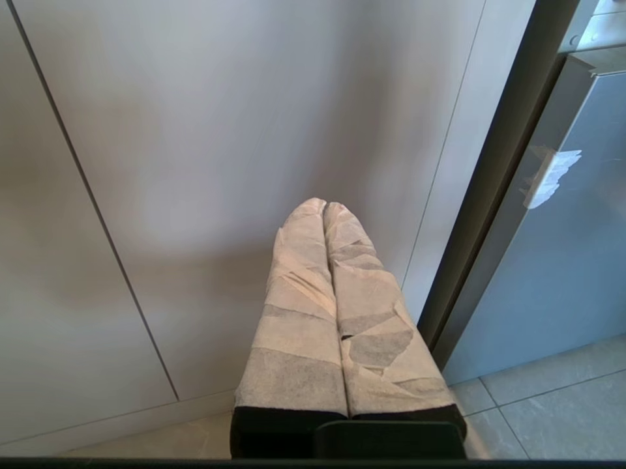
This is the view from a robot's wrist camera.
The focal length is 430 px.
Looking through the camera, the spot at pixel column 609, row 74 is about 49.2cm away.
The camera is separated from the spot at pixel column 576, row 391 by 107.0cm.
Relative to the camera, the spot at pixel column 172, row 419 is deeper than the spot at pixel column 521, row 56 by 34.7cm.
The distance separating the spot at pixel column 576, row 391 and the spot at pixel column 493, row 276 is roughly 57.8cm.
From the spot at pixel column 595, row 223 to the spot at pixel column 609, row 74 it is 29.2cm.
The distance of the spot at pixel column 172, row 419 from the spot at pixel column 256, row 178 is about 65.0cm.
